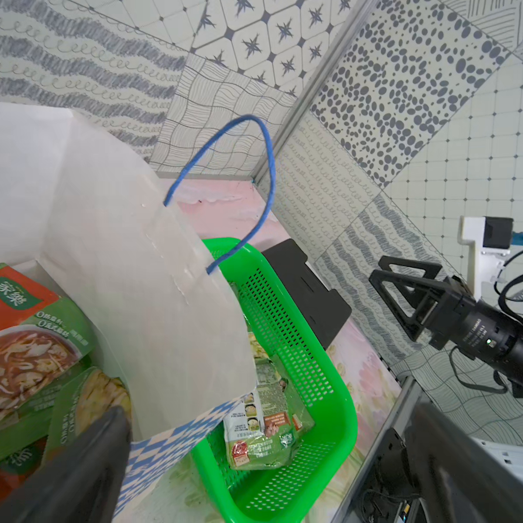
**Question:** What distance separates the basket located at x=277, y=494 from the camera?
**Answer:** 36.3 cm

**Question:** Based on the wrist camera, what up or down move of the end effector aligns it with the basket located at x=277, y=494?
**Answer:** Down 32.4 cm

